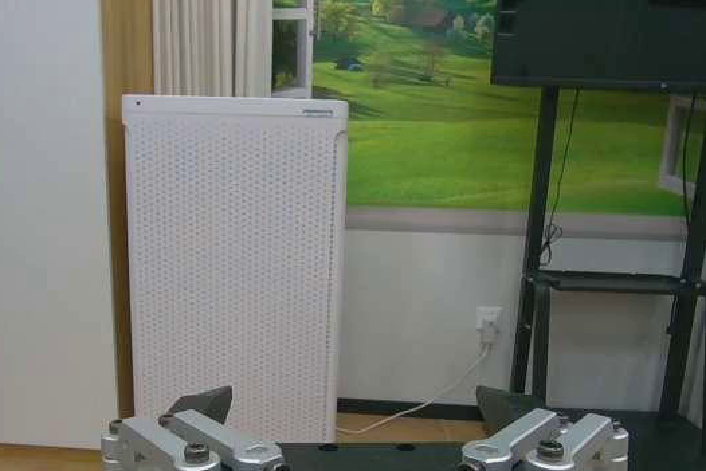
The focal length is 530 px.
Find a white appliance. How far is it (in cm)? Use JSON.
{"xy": [235, 269], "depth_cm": 134.3}
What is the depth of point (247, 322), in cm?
137.0
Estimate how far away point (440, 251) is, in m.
1.82
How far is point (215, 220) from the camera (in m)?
1.32
